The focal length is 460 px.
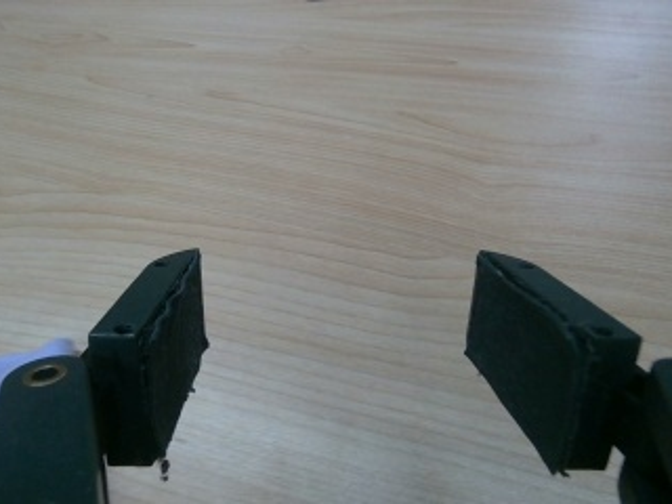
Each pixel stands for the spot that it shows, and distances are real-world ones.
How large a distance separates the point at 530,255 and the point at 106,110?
0.244 meters

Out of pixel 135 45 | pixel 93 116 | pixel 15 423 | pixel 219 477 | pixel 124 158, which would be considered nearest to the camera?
pixel 15 423

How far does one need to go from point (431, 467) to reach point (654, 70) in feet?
0.837

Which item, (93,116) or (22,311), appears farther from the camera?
(93,116)

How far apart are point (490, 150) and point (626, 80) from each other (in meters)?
0.099

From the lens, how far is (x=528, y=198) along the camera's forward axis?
0.208 m

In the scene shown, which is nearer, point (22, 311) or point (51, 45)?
point (22, 311)

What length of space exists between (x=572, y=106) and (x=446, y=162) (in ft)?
0.269

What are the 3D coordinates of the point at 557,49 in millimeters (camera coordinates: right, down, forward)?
(132, -122, 285)

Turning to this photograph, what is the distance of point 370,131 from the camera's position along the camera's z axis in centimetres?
24.2

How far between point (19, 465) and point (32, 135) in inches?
10.40

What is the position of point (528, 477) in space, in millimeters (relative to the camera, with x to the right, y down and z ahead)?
(56, 66, 137)

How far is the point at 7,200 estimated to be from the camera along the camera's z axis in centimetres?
21.8

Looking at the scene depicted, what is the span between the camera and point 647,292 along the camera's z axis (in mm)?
176

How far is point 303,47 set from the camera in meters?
0.300

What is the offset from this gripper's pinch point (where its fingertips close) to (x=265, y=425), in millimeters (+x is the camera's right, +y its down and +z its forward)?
(-22, 50, 35)

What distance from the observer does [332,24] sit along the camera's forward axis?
0.317 meters

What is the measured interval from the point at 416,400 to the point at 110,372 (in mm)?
110

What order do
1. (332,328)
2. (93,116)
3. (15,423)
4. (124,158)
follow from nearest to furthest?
(15,423) → (332,328) → (124,158) → (93,116)

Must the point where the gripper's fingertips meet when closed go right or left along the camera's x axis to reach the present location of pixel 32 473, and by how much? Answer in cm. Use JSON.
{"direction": "left", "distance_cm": 3.3}

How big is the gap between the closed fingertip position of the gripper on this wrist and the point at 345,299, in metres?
0.066

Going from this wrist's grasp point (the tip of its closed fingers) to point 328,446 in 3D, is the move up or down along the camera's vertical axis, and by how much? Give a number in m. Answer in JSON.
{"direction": "down", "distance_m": 0.054}

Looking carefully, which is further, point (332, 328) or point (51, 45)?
point (51, 45)

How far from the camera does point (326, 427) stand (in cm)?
14.7

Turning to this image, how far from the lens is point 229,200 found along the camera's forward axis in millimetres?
212

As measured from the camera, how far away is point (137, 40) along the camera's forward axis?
12.47 inches

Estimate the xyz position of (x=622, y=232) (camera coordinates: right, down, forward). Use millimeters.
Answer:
(116, -8, 195)
